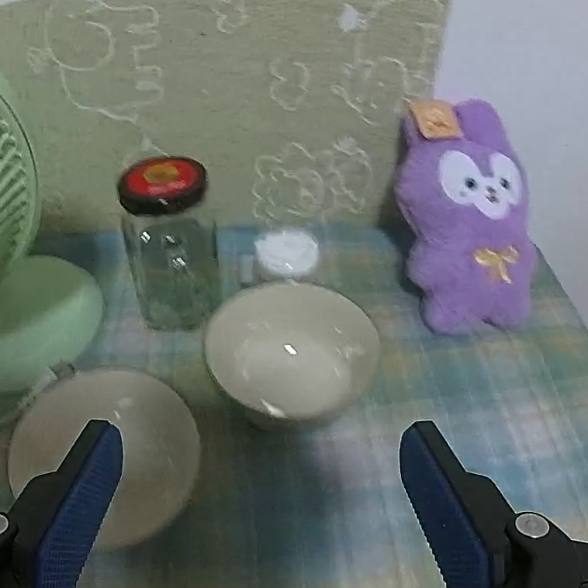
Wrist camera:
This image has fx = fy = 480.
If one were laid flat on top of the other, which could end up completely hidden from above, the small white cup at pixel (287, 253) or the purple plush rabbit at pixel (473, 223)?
the small white cup

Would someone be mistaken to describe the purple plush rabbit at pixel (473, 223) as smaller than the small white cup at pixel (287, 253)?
yes

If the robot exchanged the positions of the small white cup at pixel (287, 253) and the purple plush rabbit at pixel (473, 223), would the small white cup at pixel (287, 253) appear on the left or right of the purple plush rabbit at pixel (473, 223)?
right

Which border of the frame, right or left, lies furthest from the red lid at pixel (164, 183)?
right

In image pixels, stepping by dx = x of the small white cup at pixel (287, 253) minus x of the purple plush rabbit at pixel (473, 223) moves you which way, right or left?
left

